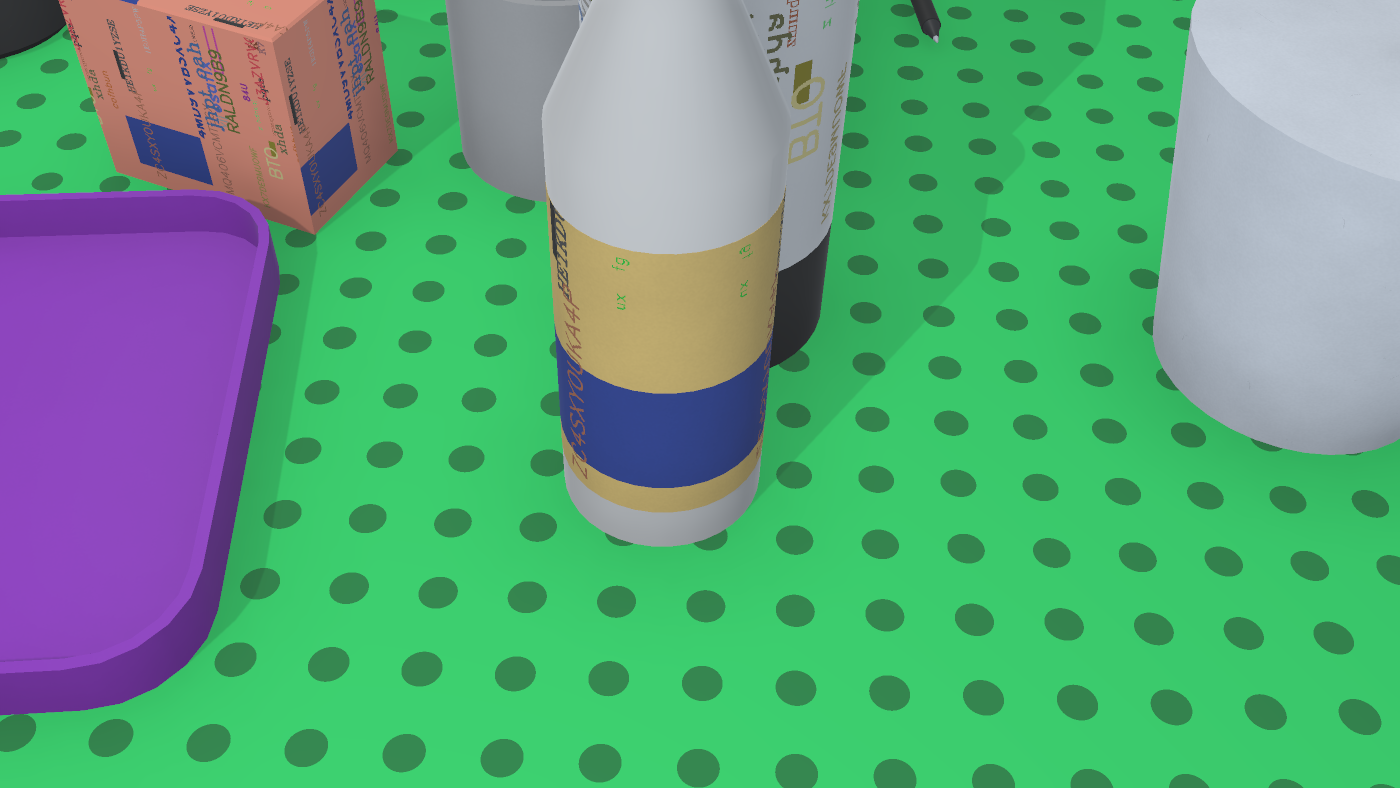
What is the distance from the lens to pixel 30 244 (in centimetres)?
45.9

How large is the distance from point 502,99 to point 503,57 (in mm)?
17

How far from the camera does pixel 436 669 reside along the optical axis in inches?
13.91

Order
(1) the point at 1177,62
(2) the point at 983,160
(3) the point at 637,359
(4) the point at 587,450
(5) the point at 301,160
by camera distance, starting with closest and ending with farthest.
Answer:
(3) the point at 637,359
(4) the point at 587,450
(5) the point at 301,160
(2) the point at 983,160
(1) the point at 1177,62

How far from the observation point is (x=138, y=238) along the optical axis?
18.23 inches

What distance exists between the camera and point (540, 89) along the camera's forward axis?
454 mm

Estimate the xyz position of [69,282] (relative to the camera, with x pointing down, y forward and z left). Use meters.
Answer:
(-0.036, 0.447, 0.204)

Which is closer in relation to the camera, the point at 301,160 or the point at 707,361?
the point at 707,361

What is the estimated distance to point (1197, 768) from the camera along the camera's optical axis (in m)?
0.340

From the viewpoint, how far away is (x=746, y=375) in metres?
0.348

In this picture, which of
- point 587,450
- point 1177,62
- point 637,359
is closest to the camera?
point 637,359

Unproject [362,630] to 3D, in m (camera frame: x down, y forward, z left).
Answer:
(0.062, 0.361, 0.088)

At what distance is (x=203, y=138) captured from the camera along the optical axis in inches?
18.11

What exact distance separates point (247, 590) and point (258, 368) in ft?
0.262

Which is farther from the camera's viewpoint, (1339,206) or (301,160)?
(301,160)

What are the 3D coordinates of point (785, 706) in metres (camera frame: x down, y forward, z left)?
(0.079, 0.349, -0.022)

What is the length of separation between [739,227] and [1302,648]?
0.629 ft

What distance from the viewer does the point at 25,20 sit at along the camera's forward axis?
53.4cm

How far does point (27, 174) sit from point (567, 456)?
24.8 centimetres

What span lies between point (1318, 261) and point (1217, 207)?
31 millimetres

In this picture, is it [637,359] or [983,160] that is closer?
[637,359]

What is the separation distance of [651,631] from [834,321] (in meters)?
0.134

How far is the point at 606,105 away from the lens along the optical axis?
29.1 centimetres
